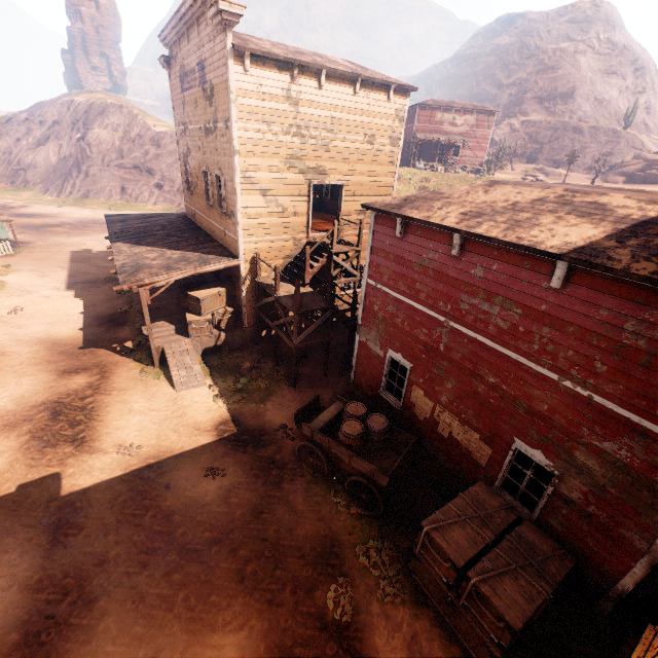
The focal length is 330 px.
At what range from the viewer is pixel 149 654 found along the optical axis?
6039 millimetres

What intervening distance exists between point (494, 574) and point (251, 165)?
44.9 ft

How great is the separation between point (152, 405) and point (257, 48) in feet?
41.2

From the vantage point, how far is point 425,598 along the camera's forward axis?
23.3 ft

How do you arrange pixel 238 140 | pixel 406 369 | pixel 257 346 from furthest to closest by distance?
pixel 257 346
pixel 238 140
pixel 406 369

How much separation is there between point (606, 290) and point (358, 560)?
7481mm

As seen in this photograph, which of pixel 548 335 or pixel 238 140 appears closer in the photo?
pixel 548 335

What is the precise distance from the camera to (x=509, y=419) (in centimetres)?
696

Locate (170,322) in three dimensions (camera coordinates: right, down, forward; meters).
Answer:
(-7.32, -0.31, 15.16)

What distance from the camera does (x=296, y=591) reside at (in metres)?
7.07

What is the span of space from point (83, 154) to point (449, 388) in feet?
206

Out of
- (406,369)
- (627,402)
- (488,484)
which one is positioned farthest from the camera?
(406,369)

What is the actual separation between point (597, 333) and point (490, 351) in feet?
6.37

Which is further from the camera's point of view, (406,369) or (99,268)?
(99,268)

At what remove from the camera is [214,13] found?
33.1 ft

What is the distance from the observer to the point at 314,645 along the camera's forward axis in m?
6.32

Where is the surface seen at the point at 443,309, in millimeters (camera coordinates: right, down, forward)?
(2730, -453, 7836)

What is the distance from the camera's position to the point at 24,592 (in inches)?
264

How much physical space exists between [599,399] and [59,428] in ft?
46.6

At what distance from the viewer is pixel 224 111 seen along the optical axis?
38.8 ft

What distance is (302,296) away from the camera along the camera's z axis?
1277 cm

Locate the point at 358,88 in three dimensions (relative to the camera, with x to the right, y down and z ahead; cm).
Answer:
(117, -959, 1315)

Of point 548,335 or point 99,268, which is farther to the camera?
point 99,268
